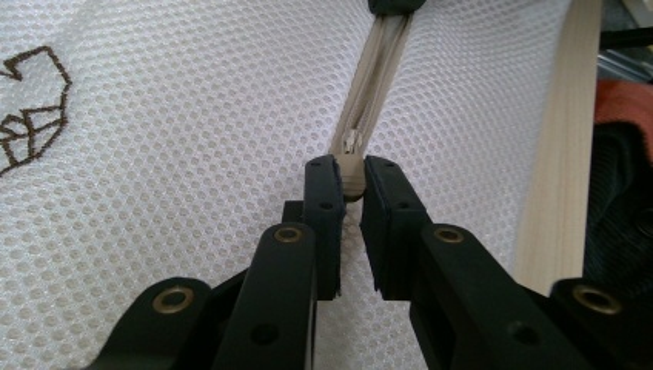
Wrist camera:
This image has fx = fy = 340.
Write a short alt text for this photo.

A black robot gripper reaches for the end of a zip on white mesh fabric.

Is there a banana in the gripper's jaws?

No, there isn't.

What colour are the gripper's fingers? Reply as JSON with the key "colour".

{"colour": "black"}

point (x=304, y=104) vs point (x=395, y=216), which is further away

point (x=304, y=104)

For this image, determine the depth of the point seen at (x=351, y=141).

about 0.134 m

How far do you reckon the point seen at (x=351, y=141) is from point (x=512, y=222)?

about 0.078 m

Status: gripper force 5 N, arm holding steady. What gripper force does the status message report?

5 N

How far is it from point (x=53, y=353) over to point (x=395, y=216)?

about 0.108 m

